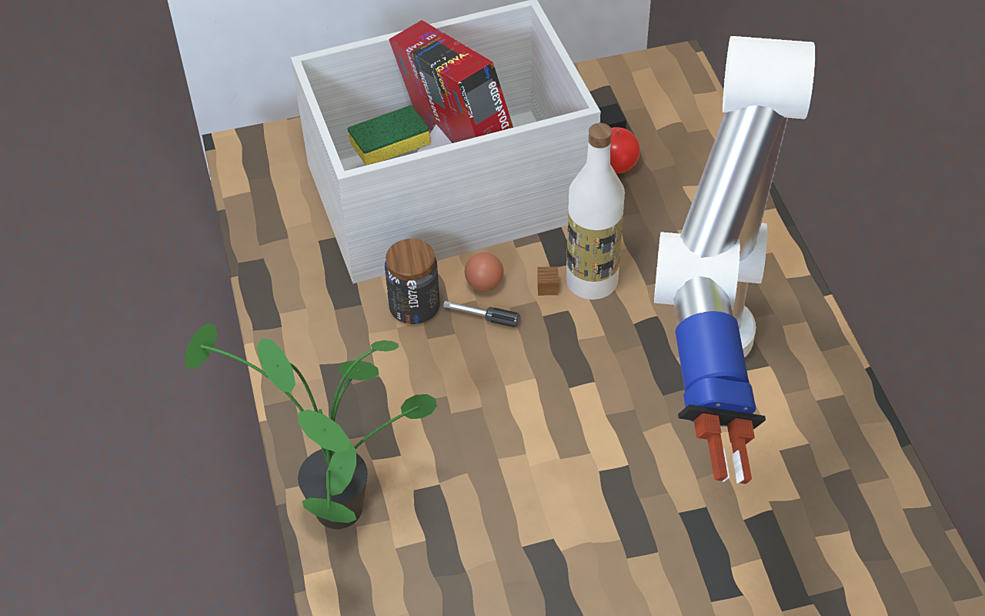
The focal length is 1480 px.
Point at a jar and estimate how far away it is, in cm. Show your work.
Location: (412, 281)
Opposite edges: (409, 238), (415, 324)
Size in pixels = sqrt((415 - 409)^2 + (324 - 238)^2) = 86 px
True size: about 12.4 cm
Distance from the camera = focal length * true size / size in pixels = 1480 * 12.4 / 86 = 213.4 cm
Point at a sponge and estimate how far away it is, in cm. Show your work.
Location: (389, 135)
Opposite edges: (354, 148), (425, 123)
Size in pixels = sqrt((425 - 354)^2 + (148 - 123)^2) = 75 px
True size: about 11.2 cm
Distance from the camera = focal length * true size / size in pixels = 1480 * 11.2 / 75 = 221.0 cm
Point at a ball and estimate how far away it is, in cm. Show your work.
Location: (484, 271)
Opposite edges: (484, 252), (484, 290)
Size in pixels = 290 - 252 = 38 px
True size: about 5.5 cm
Distance from the camera = focal length * true size / size in pixels = 1480 * 5.5 / 38 = 214.2 cm
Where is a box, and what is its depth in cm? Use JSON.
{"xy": [450, 83], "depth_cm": 205.3}
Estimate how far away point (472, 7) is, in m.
2.636
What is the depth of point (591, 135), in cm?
192.3
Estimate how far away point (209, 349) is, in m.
1.716
